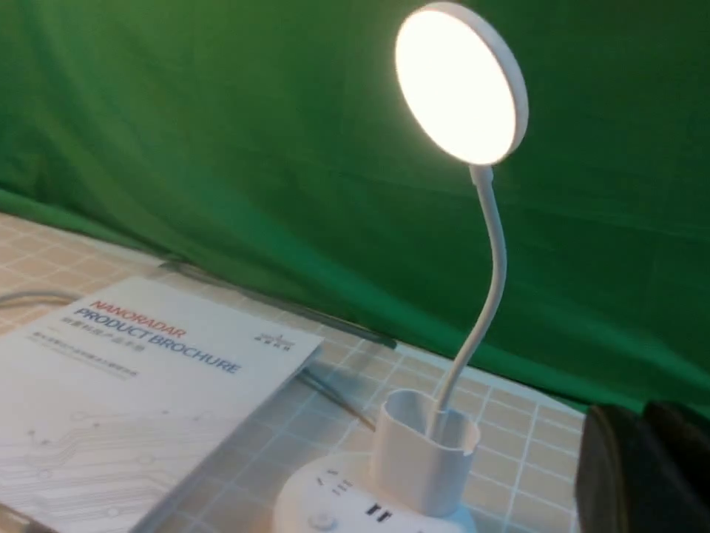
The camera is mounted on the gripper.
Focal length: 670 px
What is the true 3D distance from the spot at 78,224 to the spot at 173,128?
0.173 m
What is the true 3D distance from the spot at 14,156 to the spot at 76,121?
0.117 m
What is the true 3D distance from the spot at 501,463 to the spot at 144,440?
0.288 m
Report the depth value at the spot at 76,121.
0.839 m
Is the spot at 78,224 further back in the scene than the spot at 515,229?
yes
